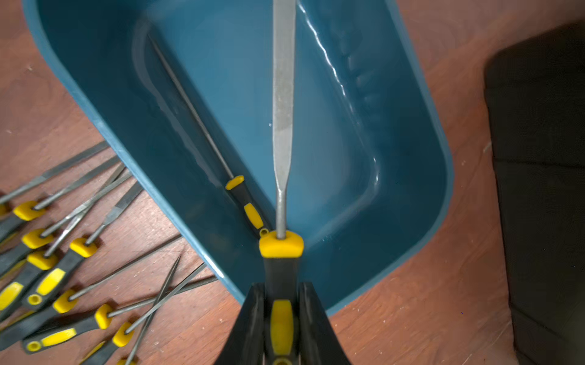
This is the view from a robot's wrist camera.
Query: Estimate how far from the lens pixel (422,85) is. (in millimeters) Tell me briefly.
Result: Pixel (422,85) has a depth from the camera of 120 millimeters.
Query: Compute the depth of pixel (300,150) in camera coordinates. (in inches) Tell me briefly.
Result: From the viewpoint of this photo, pixel (300,150) is 7.0 inches away.
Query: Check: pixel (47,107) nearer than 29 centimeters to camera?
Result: Yes.
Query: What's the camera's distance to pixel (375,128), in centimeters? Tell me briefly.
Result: The distance from the camera to pixel (375,128) is 17.4 centimeters.
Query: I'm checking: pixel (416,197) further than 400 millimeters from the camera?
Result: No.
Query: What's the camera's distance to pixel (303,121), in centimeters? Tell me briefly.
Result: The distance from the camera to pixel (303,121) is 17.5 centimeters.
